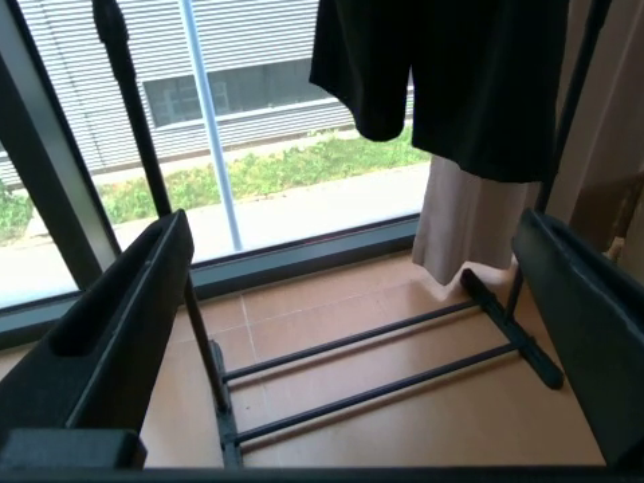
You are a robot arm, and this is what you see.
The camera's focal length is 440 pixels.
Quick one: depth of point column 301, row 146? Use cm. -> Approx. 138.5 cm
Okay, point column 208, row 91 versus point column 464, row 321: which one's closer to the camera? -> Point column 464, row 321
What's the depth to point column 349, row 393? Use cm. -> Approx. 92.1 cm
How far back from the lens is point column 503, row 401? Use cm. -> Approx. 92.1 cm
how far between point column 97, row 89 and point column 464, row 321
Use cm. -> Approx. 111.4 cm
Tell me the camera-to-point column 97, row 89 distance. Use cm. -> Approx. 114.1 cm
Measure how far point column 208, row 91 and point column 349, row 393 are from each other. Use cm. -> Approx. 90.7 cm
